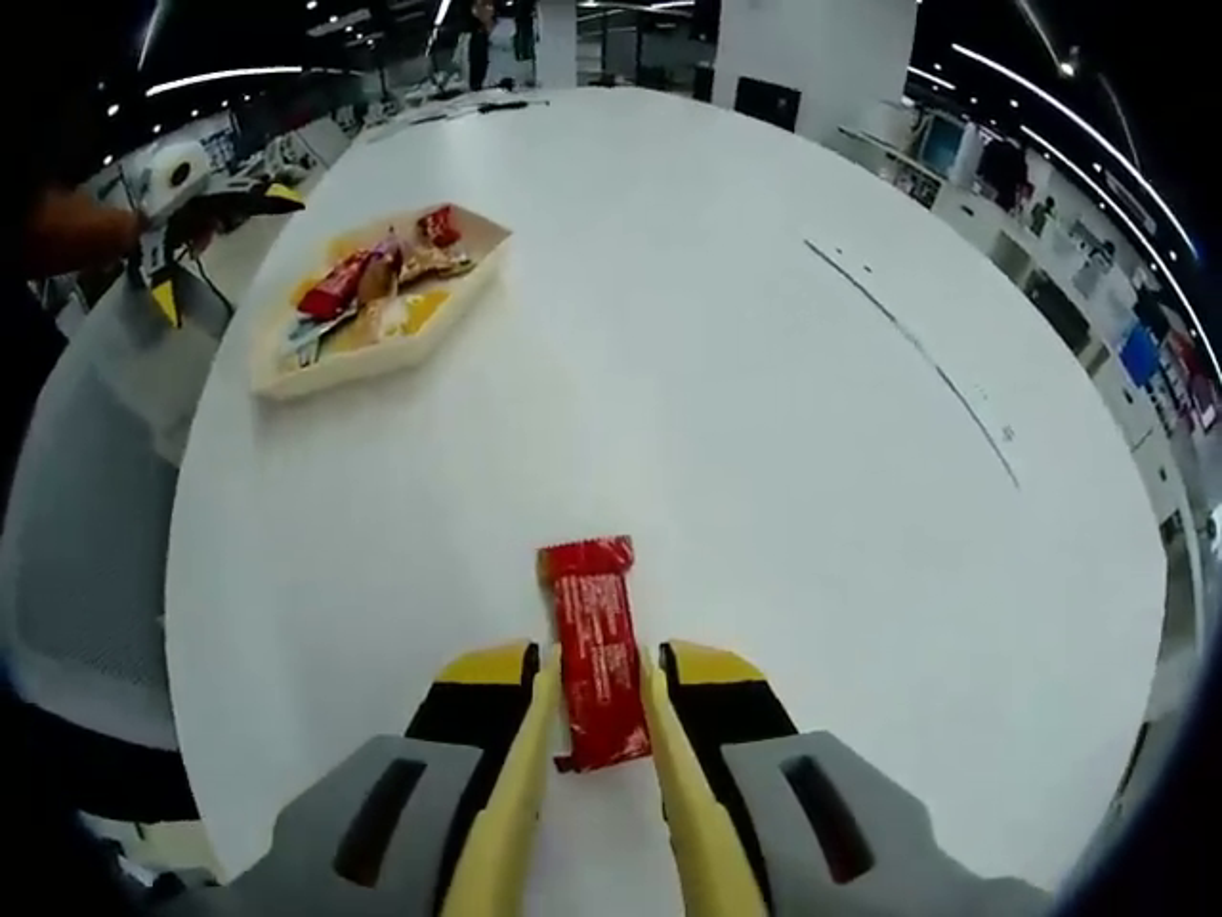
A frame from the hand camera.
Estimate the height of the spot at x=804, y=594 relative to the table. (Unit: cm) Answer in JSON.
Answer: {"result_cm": 0.0}
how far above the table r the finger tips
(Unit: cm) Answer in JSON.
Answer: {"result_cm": 1.8}
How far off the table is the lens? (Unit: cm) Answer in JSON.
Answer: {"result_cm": 15.5}
